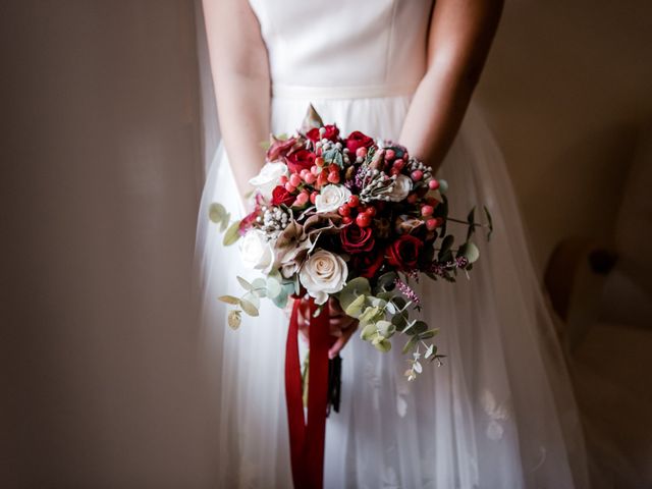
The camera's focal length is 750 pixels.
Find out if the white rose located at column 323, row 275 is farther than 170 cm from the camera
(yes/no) no
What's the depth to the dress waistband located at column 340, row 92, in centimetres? about 124.6 cm
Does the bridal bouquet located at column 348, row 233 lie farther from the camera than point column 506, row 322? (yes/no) no
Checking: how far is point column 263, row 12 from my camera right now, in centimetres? about 119.7 cm
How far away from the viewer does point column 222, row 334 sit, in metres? about 1.316 m
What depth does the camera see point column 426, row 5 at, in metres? about 1.223 m
